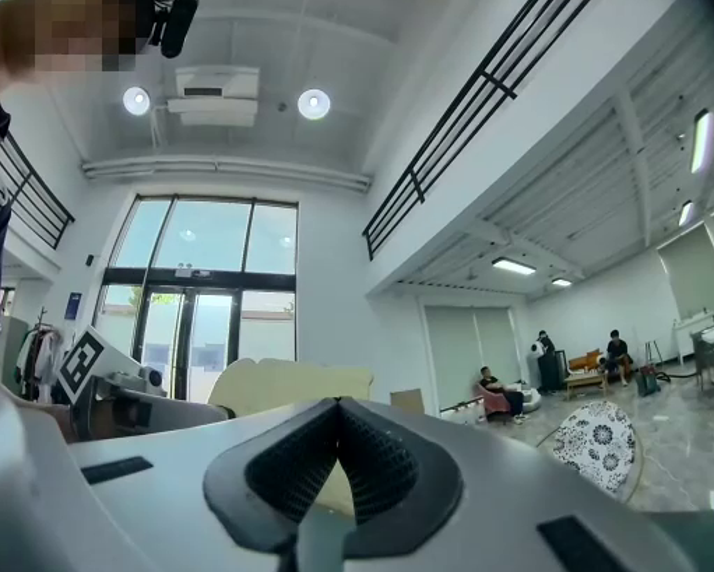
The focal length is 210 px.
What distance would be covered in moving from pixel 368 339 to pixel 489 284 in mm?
3224

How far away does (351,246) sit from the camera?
13.056 ft

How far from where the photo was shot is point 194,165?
9.848 ft

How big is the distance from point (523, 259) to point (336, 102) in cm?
431.7

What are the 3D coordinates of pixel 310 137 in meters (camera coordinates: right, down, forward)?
(-0.869, -2.979, 3.704)

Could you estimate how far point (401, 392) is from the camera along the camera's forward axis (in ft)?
10.440

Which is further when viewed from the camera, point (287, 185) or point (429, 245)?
point (287, 185)

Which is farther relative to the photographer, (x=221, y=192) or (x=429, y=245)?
(x=221, y=192)

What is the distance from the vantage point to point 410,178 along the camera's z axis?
2.871m

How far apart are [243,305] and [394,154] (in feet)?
11.899

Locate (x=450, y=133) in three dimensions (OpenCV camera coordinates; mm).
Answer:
(1131, -1801, 2133)

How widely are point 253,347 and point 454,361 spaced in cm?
371.3

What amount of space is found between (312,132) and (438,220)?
323.4 centimetres

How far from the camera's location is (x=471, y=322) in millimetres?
4509

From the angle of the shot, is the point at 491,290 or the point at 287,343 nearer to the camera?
the point at 287,343

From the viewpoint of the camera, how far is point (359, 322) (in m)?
3.454

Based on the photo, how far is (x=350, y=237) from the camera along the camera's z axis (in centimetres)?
405.9

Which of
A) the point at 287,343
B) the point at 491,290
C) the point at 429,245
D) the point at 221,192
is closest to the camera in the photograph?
the point at 429,245

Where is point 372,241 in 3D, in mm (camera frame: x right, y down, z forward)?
(292, -835, 3921)

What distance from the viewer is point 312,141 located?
3.807 m

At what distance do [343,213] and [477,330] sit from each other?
154.86 inches

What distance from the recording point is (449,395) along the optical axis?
11.681 ft

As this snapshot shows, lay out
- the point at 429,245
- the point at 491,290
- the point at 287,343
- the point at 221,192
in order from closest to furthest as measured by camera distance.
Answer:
the point at 429,245 → the point at 287,343 → the point at 221,192 → the point at 491,290
